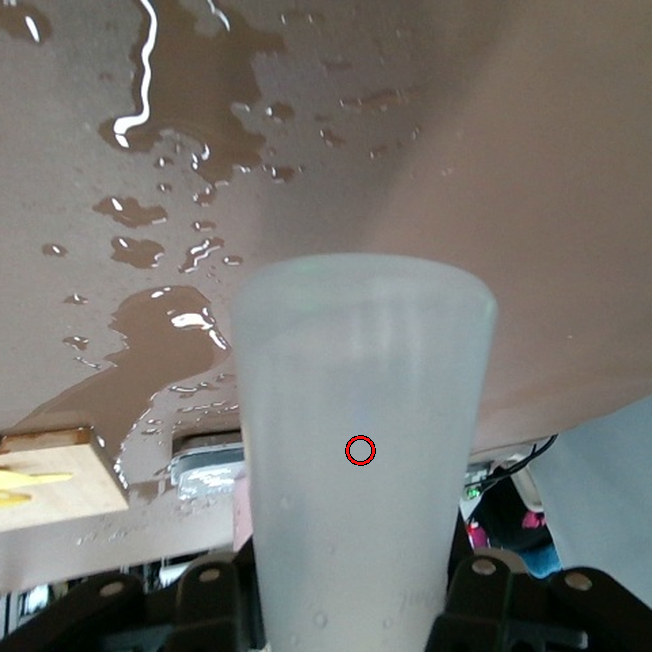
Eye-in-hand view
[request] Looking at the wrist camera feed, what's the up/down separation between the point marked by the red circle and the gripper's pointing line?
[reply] Jog 3.8 cm up.
